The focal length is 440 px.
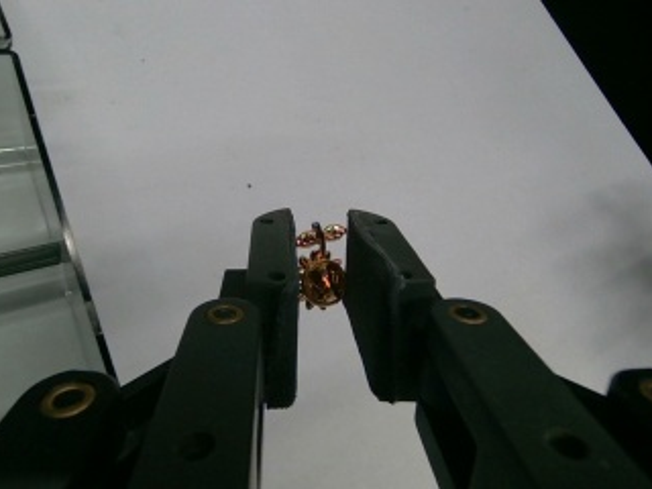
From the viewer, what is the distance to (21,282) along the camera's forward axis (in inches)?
5.69

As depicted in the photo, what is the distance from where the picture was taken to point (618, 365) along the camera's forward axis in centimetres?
28.5

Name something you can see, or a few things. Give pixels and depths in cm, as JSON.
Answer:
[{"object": "white bench", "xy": [426, 123], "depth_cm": 28.4}, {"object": "small gold-coloured metal ornament", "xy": [320, 280], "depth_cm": 10.5}]

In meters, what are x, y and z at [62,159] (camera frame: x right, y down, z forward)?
(-0.104, -0.033, 0.166)

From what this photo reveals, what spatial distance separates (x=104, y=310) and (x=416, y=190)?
0.574 ft

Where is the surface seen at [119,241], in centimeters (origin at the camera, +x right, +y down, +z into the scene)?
(-8.0, -0.1, 16.5)

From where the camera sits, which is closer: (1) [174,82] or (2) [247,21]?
(1) [174,82]

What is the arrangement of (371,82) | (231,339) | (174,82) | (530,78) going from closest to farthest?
1. (231,339)
2. (174,82)
3. (371,82)
4. (530,78)

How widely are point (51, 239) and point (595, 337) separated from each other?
30.2cm

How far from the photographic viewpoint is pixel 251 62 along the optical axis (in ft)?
0.766

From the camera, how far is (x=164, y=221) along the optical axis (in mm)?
178

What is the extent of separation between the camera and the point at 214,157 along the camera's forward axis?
201 millimetres

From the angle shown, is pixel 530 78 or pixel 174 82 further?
pixel 530 78

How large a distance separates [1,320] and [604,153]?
1.406 ft

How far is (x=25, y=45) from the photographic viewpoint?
0.176 meters

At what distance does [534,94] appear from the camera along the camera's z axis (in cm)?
36.5

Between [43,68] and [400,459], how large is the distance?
22.4 centimetres

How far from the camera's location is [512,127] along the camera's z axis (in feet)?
1.084
